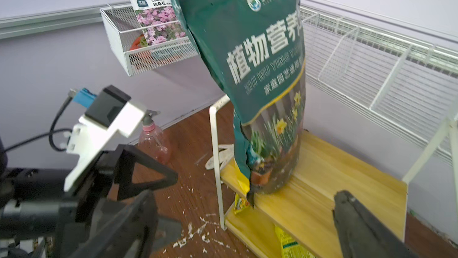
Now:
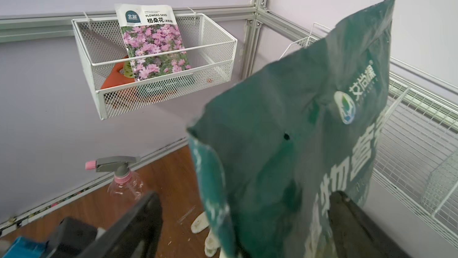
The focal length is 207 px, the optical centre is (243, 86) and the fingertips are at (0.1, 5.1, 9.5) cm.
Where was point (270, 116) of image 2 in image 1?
out of view
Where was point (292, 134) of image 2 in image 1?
[215, 4]
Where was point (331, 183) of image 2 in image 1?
[254, 46]
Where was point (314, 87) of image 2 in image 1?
out of view
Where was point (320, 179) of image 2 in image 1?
[243, 39]
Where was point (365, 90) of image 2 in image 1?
out of view
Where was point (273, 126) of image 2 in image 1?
out of view
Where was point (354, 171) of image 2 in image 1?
[274, 48]
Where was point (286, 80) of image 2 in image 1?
out of view
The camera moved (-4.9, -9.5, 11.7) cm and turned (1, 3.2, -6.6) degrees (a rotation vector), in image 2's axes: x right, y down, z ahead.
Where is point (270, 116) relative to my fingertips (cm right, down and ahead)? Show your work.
Match in image 1: out of view, so can't triangulate
Estimated depth: about 7.7 cm
Right of the camera = (x - centre x) * depth / focal length = (270 - 243) * 7.7 / 207 = 1.0 cm
Down from the camera = (y - centre y) * depth / focal length = (116 - 86) * 7.7 / 207 = 1.1 cm
From the fingertips = (right, down, depth) - fingertips = (1.0, 1.1, 7.7) - (0.1, 5.1, 9.5) = (0.9, -4.0, -1.8) cm
Between the fingers? no
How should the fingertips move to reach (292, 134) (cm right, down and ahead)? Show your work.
Match in image 1: (215, 4)
Lens distortion: small, but non-square pixels can throw off triangulation
Estimated depth: about 8.6 cm
Right of the camera: about 2.0 cm
Down from the camera: about 1.8 cm
From the fingertips = (right, down, depth) - fingertips = (2.0, 1.8, 8.6) - (0.1, 5.1, 9.5) = (1.9, -3.3, -0.9) cm
Between the fingers? no
